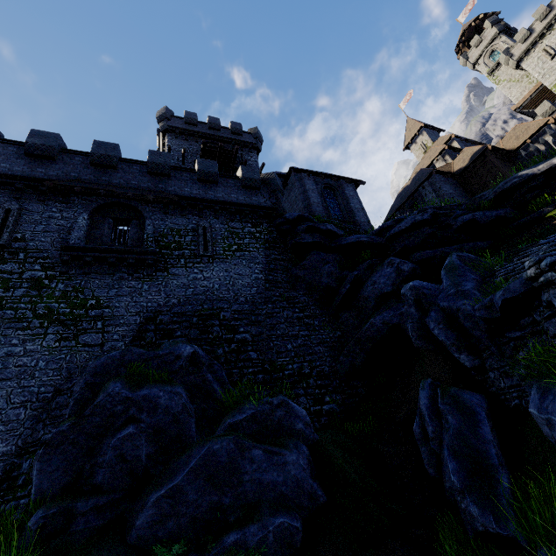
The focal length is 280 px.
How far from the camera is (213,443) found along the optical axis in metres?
7.06

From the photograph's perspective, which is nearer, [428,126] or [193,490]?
[193,490]

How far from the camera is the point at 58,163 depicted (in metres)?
15.7

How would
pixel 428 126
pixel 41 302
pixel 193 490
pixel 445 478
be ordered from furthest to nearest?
1. pixel 428 126
2. pixel 41 302
3. pixel 445 478
4. pixel 193 490

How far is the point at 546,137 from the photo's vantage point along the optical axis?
2208cm

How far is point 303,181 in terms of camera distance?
74.5 feet

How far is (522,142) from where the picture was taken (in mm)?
23160

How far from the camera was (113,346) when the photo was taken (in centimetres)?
1216

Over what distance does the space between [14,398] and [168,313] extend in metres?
6.07

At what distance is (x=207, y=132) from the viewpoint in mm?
30822

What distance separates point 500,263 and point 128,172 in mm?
19049

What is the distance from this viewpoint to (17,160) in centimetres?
1494

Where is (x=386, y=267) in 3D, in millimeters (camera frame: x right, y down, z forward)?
(5841, -571, 15062)

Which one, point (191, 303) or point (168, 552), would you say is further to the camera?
point (191, 303)

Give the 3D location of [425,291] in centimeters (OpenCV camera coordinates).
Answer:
(558, 49, 1056)

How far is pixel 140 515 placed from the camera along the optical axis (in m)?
6.22

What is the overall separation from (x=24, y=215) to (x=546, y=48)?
61.7 m

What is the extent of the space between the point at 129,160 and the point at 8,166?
580cm

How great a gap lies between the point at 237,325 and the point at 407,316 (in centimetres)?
777

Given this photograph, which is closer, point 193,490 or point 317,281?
point 193,490

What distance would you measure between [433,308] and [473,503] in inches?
226

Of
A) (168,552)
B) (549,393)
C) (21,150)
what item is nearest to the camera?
(549,393)

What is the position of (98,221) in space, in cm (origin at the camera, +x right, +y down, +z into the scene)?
(-992, -311, 1548)
